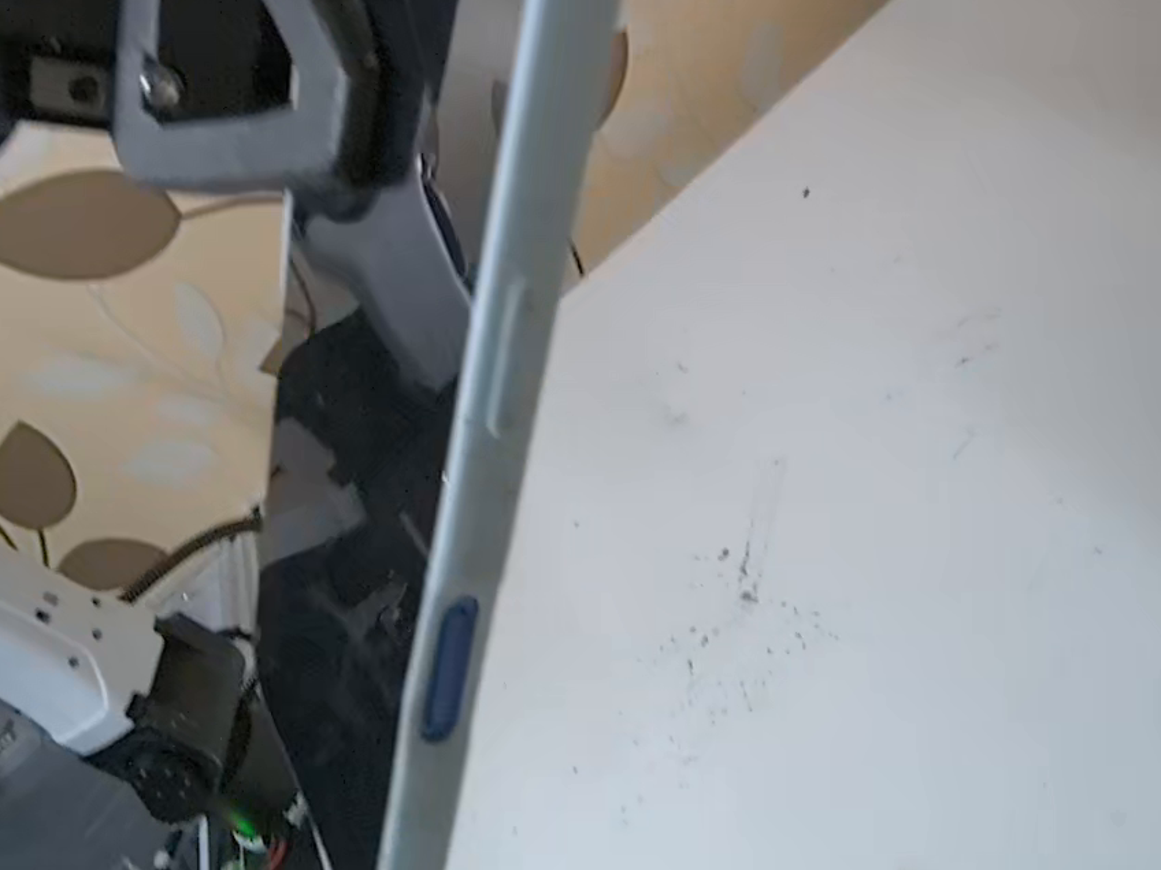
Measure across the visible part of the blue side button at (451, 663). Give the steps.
Physical size ≈ 2.4 cm
Endpoints: (437, 742), (464, 596)
Apparent size = √((464 - 437)² + (742 - 596)²) = 148 px
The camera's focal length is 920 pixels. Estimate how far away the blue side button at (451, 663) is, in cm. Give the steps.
Depth = focal length × physical size / apparent size = 920 × 2.4 / 148 = 14.9 cm
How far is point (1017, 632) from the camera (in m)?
0.40
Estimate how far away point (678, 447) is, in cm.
59.1
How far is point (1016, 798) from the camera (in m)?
0.36
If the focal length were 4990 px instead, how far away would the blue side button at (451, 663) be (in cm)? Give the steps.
Depth = focal length × physical size / apparent size = 4990 × 2.4 / 148 = 80.9 cm
